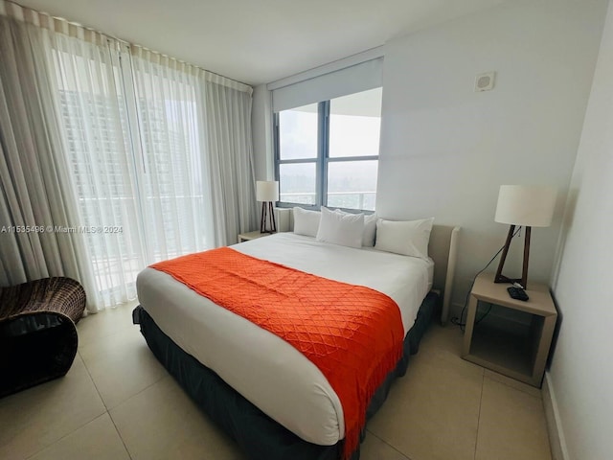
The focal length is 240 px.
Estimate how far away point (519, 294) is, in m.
1.604
